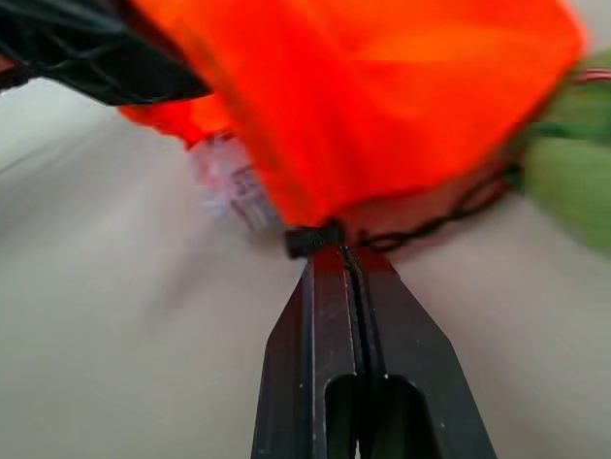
The tube near <229, 187> is how far from the camera? I need it in centimetres.
=> 13.9 cm
The point at <359, 309> is how far from the camera? I need it in centimetres.
=> 6.7 cm
The point at <298, 99> is how far from the camera? I need it in centimetres.
=> 9.4 cm
The point at <456, 239> is how far from the camera? I need it in centimetres.
=> 12.4 cm
The point at <447, 245> is how far from the camera? I need it in centimetres.
=> 12.3 cm
The point at <497, 114> is how far from the camera? I need it in centimetres.
=> 11.6 cm
